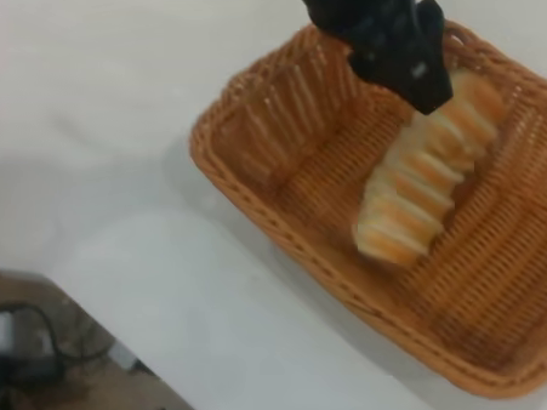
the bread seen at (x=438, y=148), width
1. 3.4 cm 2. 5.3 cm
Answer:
2. 5.3 cm
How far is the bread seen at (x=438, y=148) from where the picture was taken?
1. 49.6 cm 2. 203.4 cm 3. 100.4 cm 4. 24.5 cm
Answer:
1. 49.6 cm
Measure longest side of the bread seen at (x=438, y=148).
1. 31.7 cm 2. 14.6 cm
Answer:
2. 14.6 cm
